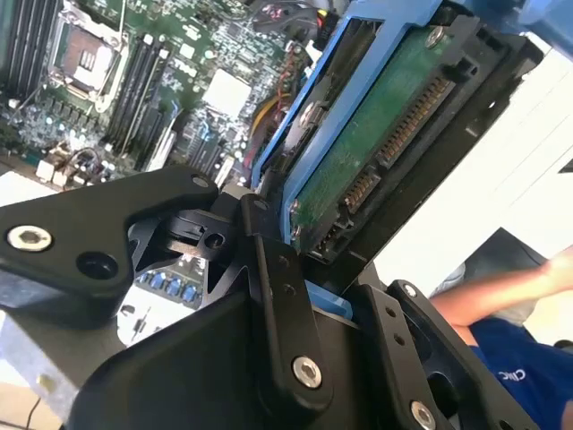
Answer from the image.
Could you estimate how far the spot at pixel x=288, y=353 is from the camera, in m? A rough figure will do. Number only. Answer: 0.07
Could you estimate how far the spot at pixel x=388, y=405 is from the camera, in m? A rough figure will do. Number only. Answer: 0.07
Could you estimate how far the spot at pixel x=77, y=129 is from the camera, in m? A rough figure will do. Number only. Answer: 0.46
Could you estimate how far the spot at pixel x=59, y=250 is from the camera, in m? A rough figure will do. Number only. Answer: 0.07
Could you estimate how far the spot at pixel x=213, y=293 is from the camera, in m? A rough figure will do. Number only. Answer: 0.10
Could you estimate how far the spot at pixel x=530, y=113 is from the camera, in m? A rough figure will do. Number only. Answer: 0.47
